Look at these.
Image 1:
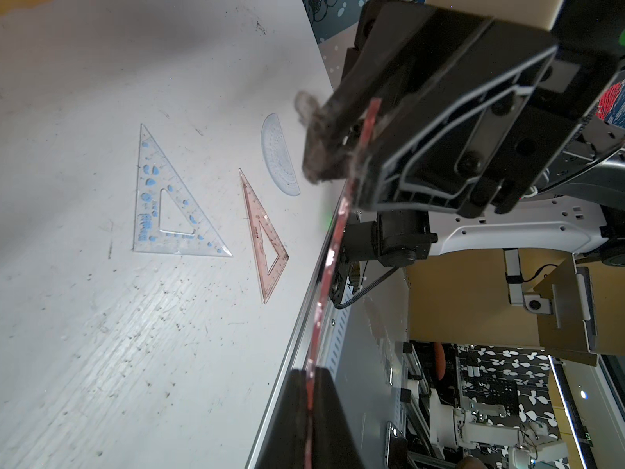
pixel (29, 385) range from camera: 13 cm
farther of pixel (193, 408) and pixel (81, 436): pixel (193, 408)
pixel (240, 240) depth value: 27 cm
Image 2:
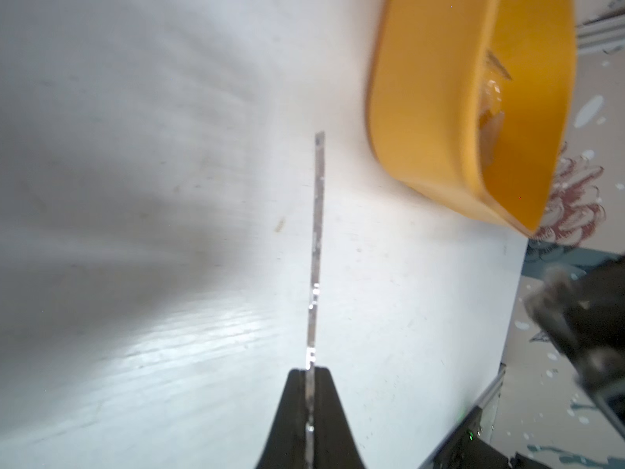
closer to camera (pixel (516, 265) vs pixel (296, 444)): pixel (296, 444)
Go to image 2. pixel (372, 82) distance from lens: 16 cm
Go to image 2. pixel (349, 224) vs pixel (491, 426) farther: pixel (491, 426)
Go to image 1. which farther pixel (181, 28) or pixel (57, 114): pixel (181, 28)
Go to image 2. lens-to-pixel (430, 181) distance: 15 cm
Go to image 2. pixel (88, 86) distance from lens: 8 cm
